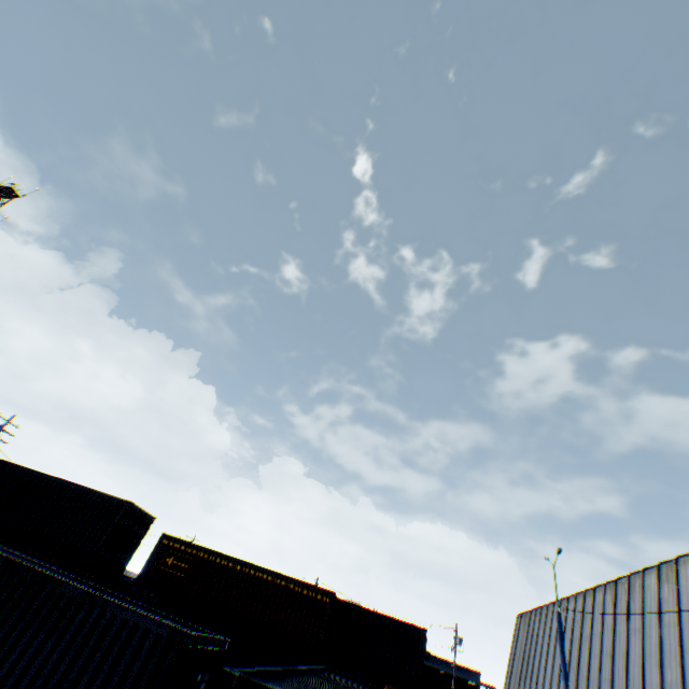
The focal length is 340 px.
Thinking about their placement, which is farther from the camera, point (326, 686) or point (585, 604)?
point (585, 604)

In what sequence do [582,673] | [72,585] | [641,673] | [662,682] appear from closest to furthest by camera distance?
[72,585]
[662,682]
[641,673]
[582,673]

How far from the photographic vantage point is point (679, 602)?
15.7 meters

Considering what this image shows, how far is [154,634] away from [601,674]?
994 inches

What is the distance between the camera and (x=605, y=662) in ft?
63.4

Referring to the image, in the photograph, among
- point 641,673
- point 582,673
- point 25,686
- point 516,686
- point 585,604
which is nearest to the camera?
point 25,686

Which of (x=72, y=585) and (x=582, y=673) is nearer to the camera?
(x=72, y=585)

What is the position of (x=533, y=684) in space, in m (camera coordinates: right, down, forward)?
(14.77, 26.56, 26.94)

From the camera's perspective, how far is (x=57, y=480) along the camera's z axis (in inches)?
709

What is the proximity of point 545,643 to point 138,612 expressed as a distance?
33.7 m

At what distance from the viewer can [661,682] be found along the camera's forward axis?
15.1 meters

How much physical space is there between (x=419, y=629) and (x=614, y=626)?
11.0m

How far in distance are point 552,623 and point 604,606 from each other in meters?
8.49

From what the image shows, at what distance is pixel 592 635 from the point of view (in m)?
21.5

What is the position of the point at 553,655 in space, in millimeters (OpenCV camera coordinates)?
(15385, 22821, 25312)

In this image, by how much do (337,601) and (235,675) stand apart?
69.7 ft

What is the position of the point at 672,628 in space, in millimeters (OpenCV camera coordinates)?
(14846, 12847, 15602)

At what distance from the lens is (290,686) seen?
614cm

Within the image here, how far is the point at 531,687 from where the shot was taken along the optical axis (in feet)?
88.9

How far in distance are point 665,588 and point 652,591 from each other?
1.08m

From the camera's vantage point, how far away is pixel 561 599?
27422 millimetres

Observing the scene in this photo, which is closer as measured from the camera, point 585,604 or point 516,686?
point 585,604

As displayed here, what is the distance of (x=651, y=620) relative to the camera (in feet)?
55.8
